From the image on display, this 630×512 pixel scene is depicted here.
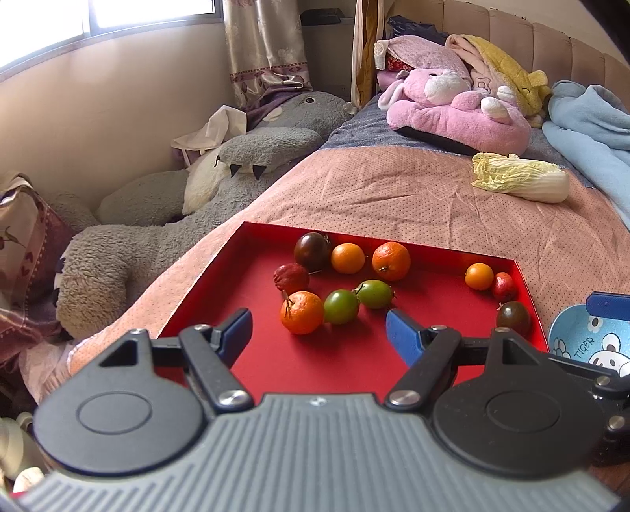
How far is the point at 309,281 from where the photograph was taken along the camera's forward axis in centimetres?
29.1

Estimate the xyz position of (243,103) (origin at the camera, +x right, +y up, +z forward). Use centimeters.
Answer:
(-40.0, 73.3, 139.0)

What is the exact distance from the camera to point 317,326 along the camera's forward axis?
0.24 meters

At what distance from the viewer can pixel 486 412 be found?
0.05m

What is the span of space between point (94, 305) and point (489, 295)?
0.69 metres

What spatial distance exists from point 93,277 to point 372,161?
624 millimetres

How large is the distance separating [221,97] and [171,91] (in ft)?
1.05

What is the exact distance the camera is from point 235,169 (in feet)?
2.75

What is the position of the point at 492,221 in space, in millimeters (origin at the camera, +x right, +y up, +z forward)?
(264, 32, 393)

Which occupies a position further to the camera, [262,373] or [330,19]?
[330,19]

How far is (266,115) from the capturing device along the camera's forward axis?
1.24 meters

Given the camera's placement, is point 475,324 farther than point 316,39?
No

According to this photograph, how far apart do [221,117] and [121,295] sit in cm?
81.5

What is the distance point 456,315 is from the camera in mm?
268

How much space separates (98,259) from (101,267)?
0.02m

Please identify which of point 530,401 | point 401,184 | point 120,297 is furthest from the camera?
point 120,297

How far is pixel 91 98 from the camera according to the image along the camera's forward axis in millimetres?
705

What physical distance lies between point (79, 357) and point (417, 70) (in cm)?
90.0

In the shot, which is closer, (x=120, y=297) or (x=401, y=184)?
(x=401, y=184)

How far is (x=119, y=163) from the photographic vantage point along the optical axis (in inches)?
35.53

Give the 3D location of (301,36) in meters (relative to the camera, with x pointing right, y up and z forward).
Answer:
(-0.095, 1.053, 1.224)

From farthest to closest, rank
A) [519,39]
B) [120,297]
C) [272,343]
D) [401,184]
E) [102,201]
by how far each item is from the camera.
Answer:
1. [519,39]
2. [102,201]
3. [120,297]
4. [401,184]
5. [272,343]

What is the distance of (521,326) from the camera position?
0.724ft
